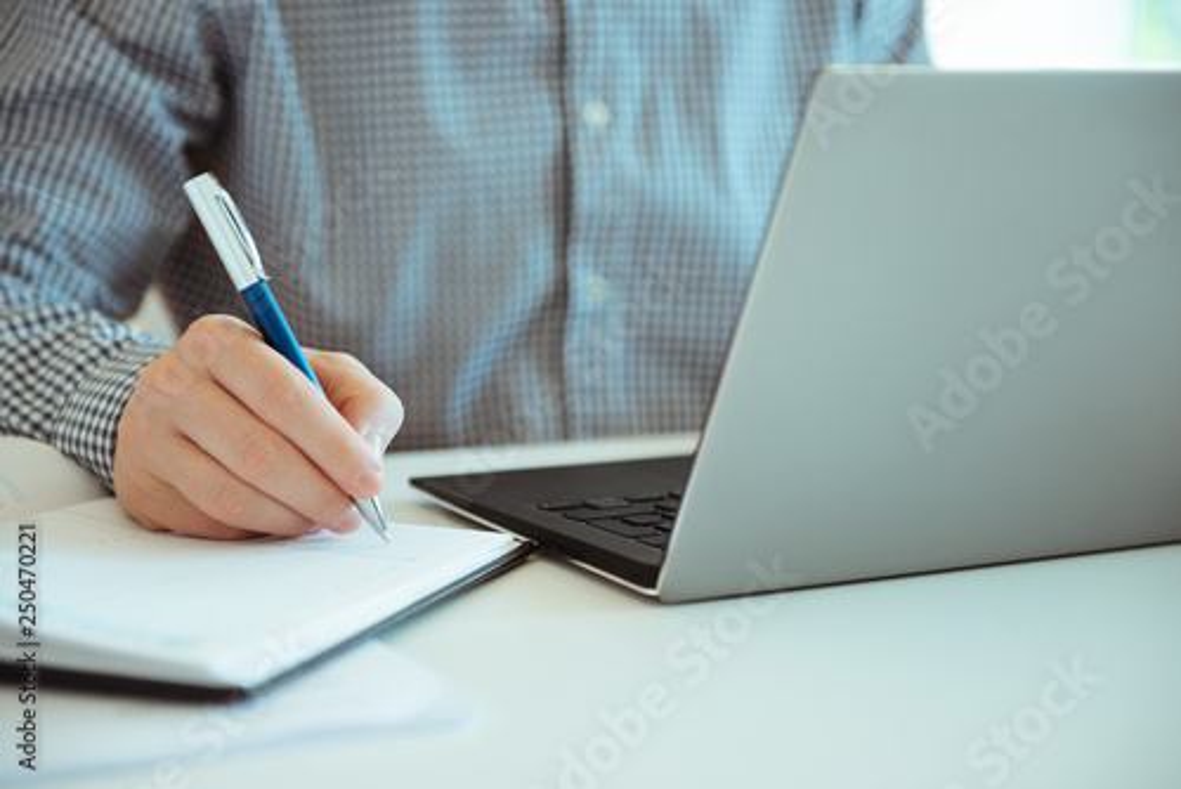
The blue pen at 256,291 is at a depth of 558 millimetres.
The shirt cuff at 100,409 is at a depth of 660 millimetres.
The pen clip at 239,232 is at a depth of 559 millimetres.
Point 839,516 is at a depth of 510 millimetres.
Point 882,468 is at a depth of 507 millimetres.
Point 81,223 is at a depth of 822 millimetres.
